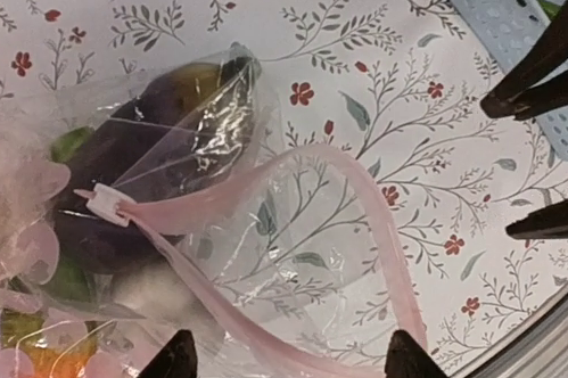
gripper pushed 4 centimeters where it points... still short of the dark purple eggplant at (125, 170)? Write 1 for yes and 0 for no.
1
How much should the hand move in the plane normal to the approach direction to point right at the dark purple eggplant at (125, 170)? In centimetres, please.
6.2 left, then 2.4 up
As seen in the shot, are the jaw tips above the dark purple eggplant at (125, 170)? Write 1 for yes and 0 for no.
0
